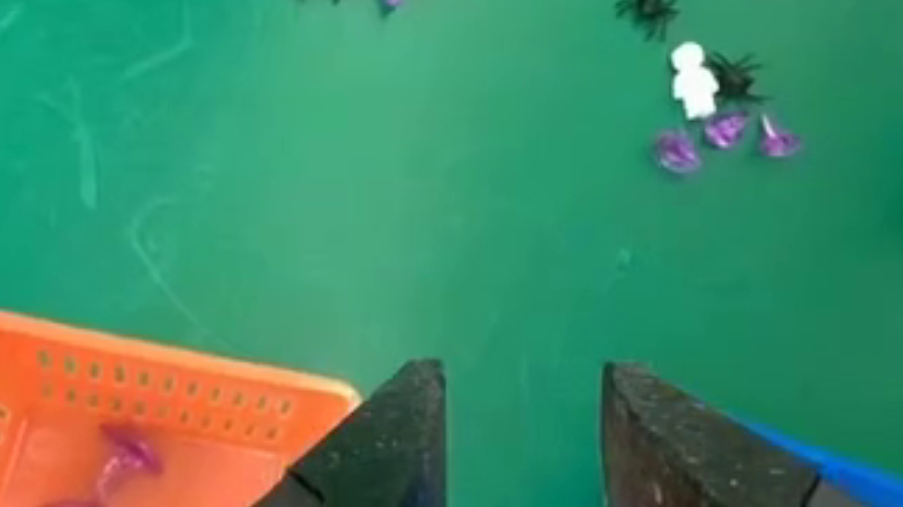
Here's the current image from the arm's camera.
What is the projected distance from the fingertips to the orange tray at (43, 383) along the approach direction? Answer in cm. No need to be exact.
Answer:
14 centimetres
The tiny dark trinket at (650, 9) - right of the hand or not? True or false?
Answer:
true
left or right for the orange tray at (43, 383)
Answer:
left
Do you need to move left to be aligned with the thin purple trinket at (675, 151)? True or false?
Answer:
false
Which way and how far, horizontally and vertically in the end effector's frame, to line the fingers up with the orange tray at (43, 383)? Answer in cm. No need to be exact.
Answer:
left by 13 centimetres, down by 7 centimetres
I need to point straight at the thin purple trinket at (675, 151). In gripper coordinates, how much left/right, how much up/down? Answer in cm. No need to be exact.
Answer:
right by 9 centimetres, down by 4 centimetres
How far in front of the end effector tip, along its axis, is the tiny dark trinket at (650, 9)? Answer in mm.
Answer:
341 millimetres
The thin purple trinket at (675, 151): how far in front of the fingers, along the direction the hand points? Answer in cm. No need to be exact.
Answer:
29 centimetres
